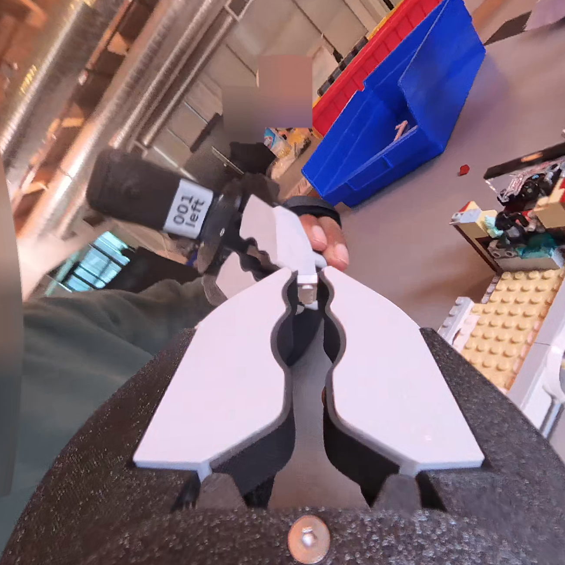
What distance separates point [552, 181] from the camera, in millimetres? The camera is 183 millimetres from point [552, 181].
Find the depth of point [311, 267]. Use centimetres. About 16.6 centimetres from the camera.
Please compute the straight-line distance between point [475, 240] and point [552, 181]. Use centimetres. Roughly 4.8 centimetres in a straight line.
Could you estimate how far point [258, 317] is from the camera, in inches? 3.9 inches, roughly.
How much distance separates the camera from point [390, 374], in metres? Depth: 0.079 metres.
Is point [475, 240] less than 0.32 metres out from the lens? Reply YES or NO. YES
